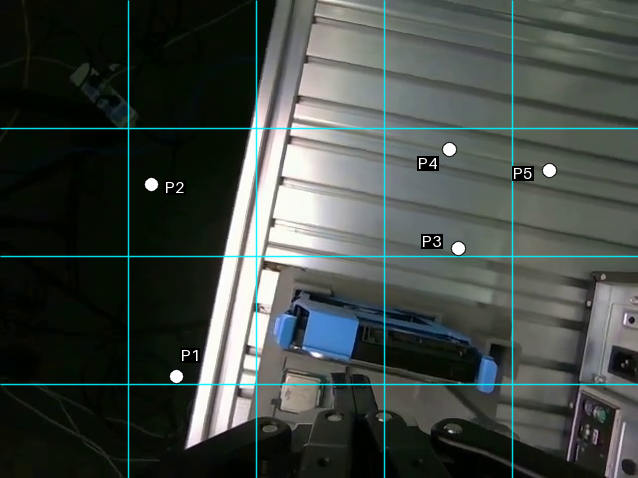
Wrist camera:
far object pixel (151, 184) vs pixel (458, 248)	pixel (151, 184)
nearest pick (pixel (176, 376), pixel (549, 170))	pixel (549, 170)
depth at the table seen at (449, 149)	372 mm
